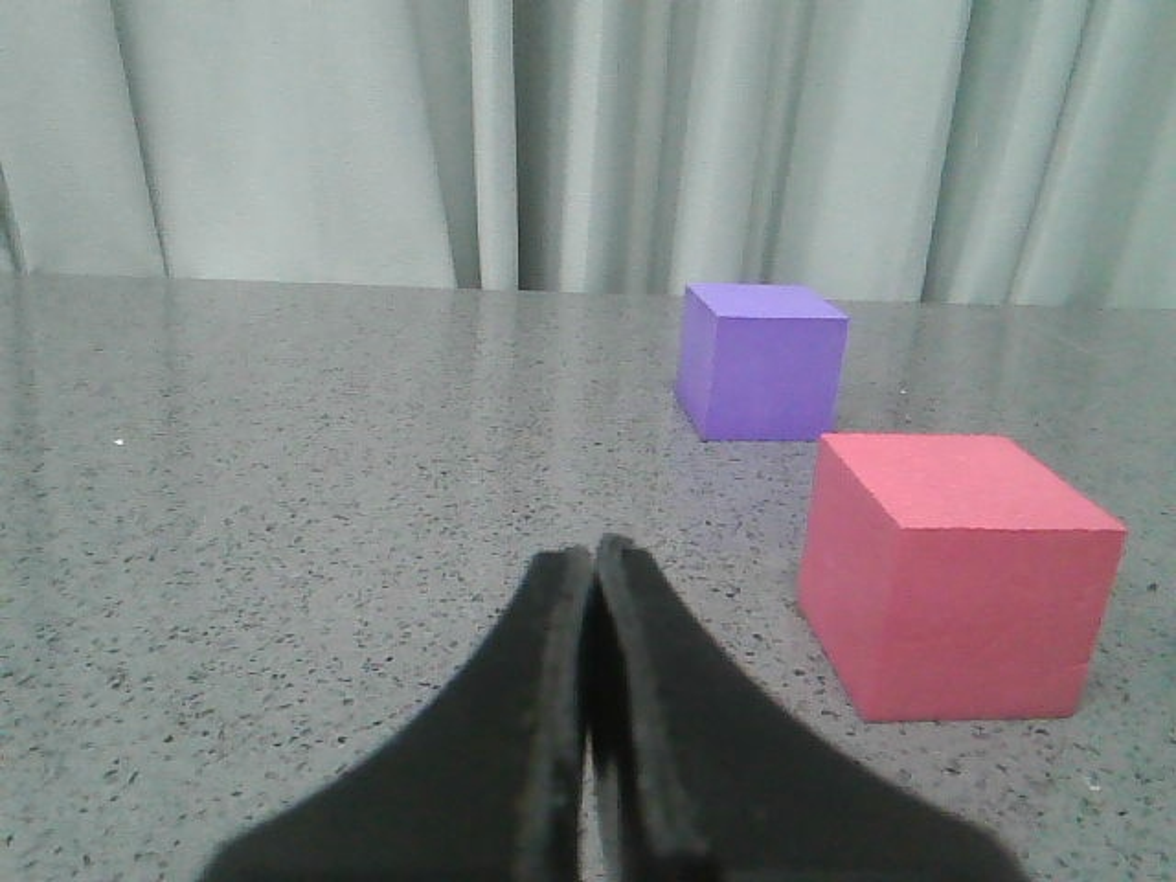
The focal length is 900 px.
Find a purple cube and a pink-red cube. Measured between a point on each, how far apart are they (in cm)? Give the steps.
Purple cube: at (761, 353), depth ≈ 40.0 cm
Pink-red cube: at (958, 568), depth ≈ 22.6 cm
Gap in the image plane ≈ 6.5 cm
Depth gap = 40.0 - 22.6 = 17.4 cm
Total distance = √(gap in the image plane² + depth gap²) = √(6.5² + 17.4²) = 18.6 cm
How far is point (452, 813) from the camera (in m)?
0.06
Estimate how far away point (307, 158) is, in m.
0.61
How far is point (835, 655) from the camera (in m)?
0.26
